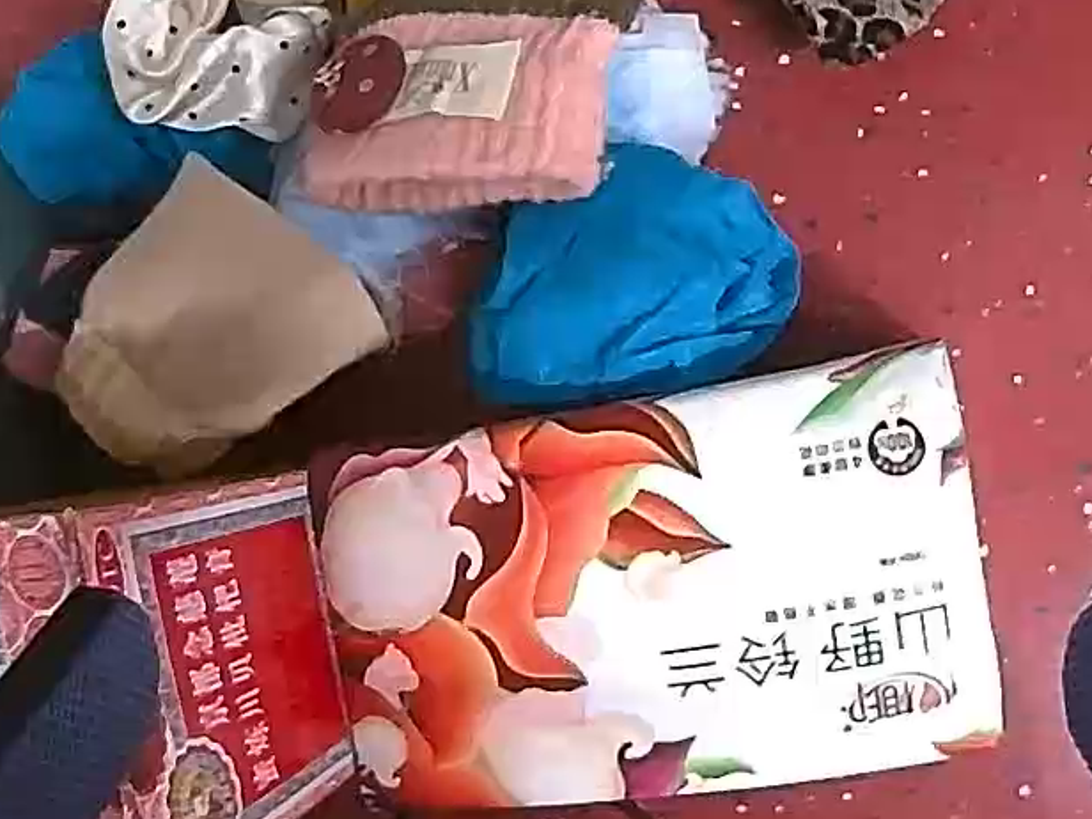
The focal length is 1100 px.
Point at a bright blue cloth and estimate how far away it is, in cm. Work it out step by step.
Pixel: (647, 282)
Endpoints: (486, 289), (792, 246)
Span in pixels = sqrt((792 - 486)^2 + (289 - 246)^2) = 309 px
True span: about 7.5 cm
Distance from the camera = focal length * true span / span in pixels = 1100 * 7.5 / 309 = 26.7 cm
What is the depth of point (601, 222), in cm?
24.7
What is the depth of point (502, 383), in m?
0.27
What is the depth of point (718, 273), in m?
0.25
